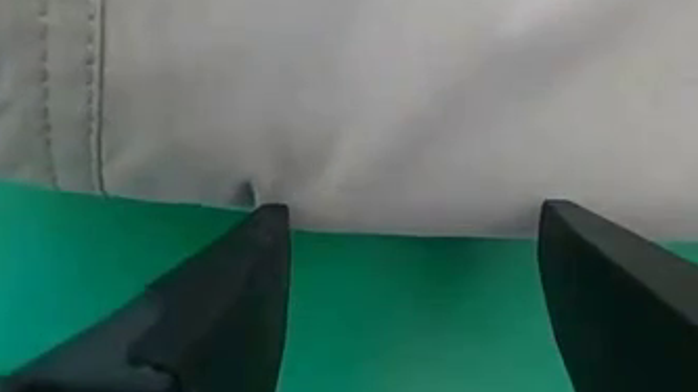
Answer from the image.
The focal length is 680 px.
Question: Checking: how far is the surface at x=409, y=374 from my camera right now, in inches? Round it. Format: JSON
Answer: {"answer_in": 5}

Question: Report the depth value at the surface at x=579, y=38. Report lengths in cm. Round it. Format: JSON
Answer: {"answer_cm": 10}

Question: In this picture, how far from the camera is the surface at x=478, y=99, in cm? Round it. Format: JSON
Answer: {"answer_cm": 10}

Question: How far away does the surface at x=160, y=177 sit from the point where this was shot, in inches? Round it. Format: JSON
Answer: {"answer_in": 4}

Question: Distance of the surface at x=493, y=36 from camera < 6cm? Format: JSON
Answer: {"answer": false}

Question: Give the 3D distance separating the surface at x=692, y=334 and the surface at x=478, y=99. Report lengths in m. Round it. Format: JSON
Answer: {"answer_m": 0.05}

